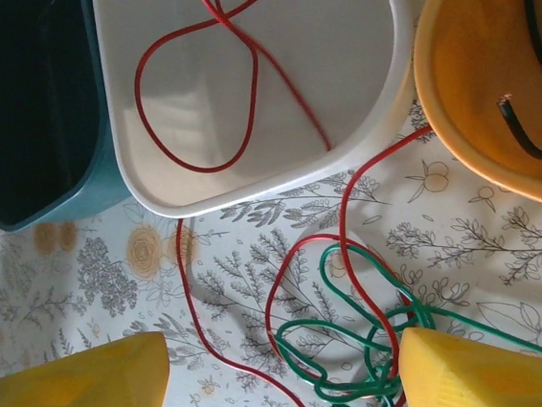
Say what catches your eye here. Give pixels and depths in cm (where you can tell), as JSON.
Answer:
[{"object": "table", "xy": [506, 255], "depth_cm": 16.5}, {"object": "teal tub", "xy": [27, 101], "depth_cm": 34.4}, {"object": "green cable", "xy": [354, 248]}]

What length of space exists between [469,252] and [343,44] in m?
0.128

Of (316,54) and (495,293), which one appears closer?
(495,293)

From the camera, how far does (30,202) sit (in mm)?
313

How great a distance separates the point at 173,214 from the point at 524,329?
0.169 meters

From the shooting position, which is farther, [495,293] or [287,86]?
[287,86]

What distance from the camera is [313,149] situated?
21.6cm

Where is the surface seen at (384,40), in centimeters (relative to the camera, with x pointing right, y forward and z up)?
(6.0, 19.4, 8.5)

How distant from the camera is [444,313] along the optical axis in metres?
0.173

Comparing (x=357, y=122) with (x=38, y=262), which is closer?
(x=357, y=122)

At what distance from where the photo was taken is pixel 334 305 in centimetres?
20.8

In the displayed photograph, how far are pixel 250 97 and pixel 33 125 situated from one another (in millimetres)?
225

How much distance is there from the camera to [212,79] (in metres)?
0.258

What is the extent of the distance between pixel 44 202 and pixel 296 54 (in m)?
0.249

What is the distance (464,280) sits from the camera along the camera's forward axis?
174mm

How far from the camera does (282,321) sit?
0.226 m

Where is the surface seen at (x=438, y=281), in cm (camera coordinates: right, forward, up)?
(8.2, 18.0, -3.8)

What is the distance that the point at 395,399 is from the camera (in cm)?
18.9
